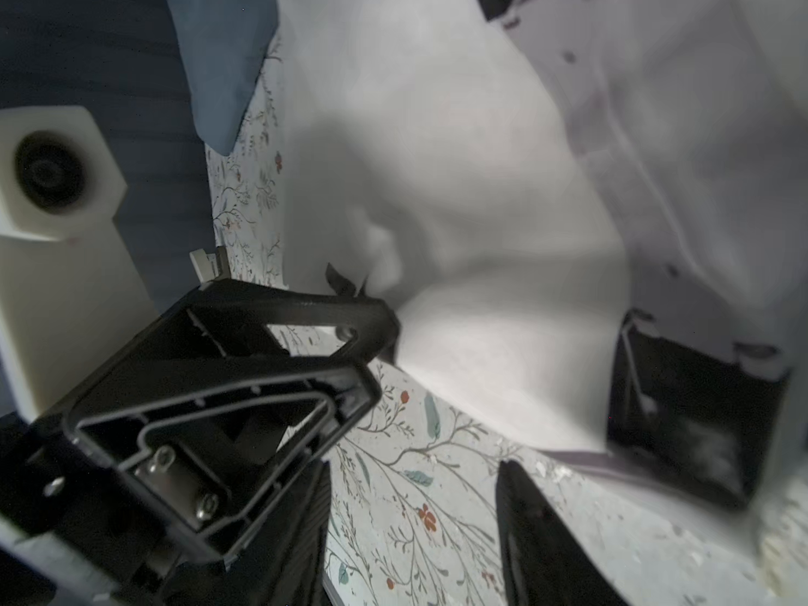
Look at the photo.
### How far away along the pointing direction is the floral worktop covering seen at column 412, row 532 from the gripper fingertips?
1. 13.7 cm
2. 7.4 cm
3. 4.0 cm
2.

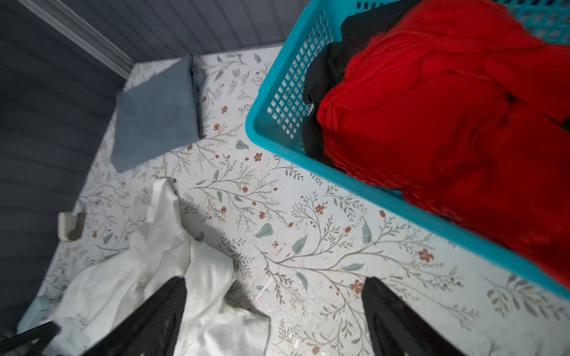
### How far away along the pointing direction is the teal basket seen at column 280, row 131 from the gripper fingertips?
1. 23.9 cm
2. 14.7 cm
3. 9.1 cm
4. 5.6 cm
1.

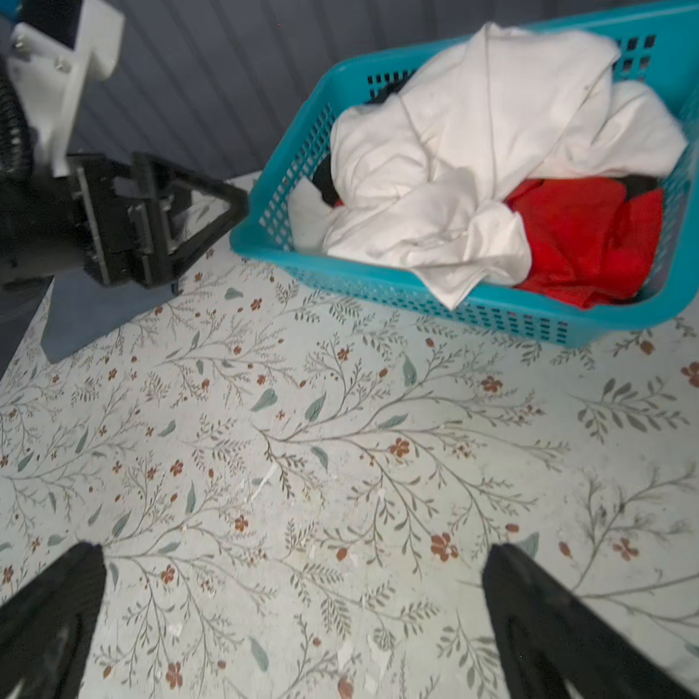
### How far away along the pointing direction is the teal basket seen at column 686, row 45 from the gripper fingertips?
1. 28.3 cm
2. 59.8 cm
1.

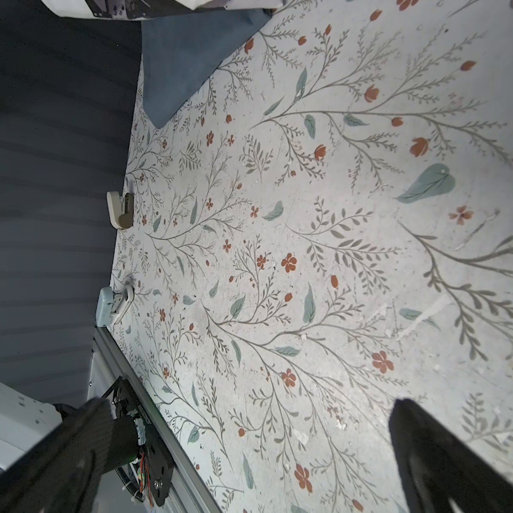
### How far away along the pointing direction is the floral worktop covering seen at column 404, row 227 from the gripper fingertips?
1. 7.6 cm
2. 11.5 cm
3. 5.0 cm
2.

